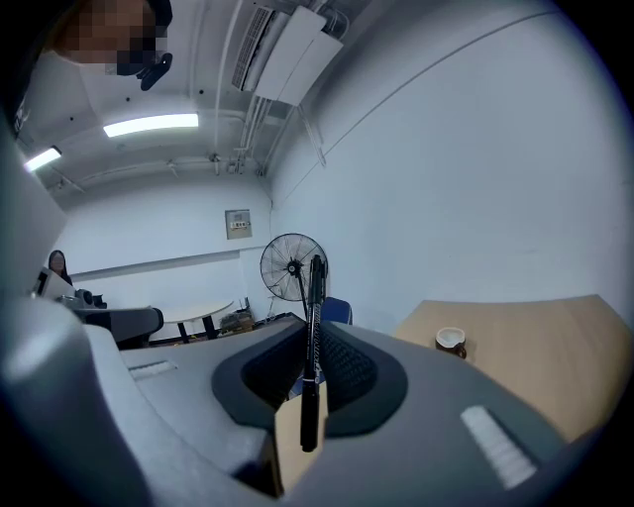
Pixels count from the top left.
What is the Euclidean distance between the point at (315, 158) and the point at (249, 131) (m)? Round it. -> Estimated: 1.29 meters.
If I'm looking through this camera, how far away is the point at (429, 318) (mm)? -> I'd say 566 millimeters.
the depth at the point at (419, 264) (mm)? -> Close to 828 millimeters.
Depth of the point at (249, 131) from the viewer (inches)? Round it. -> I'd estimate 73 inches.
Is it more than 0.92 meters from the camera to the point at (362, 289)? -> Yes.
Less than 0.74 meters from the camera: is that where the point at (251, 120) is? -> No.
